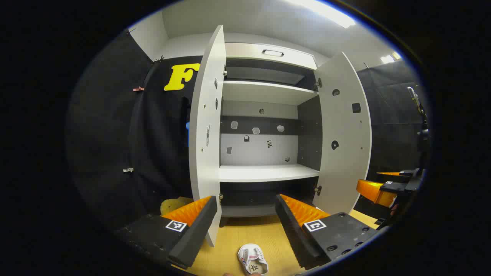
- Could you check if the wooden floor located at (249, 229) is closer to the camera than 30 centimeters? Return a boolean.
- False
- Is point (317, 184) in excess of 100 centimeters from the lens? Return a boolean.
- False
- dist the wooden floor located at (249, 229) to the cabinet located at (264, 172), in centimetres?
- About 34.5 centimeters
- Which is the far one, point (264, 161) or the cabinet located at (264, 172)?
- Point (264, 161)
- Depth reading at point (207, 123), in centimetres?
- About 27.5 centimeters
- Range to point (331, 83), in centimetres?
- About 37.7 centimeters
- How far is point (147, 120) from where the picture was taken, in centimetres?
- About 72.4 centimeters
- Camera-to-point (339, 90) range, in centimetres?
- About 34.5 centimeters
